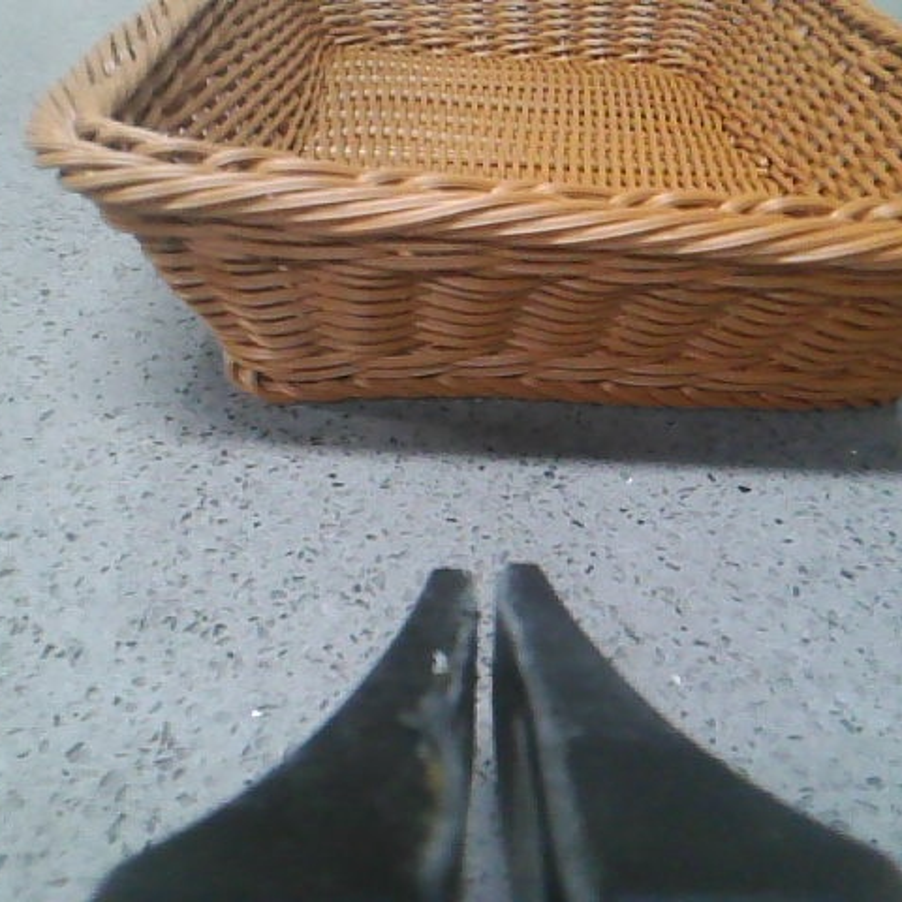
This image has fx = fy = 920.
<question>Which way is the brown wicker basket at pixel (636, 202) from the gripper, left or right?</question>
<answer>Hmm, right.</answer>
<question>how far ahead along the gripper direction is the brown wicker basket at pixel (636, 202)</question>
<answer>Roughly 8.4 cm.</answer>
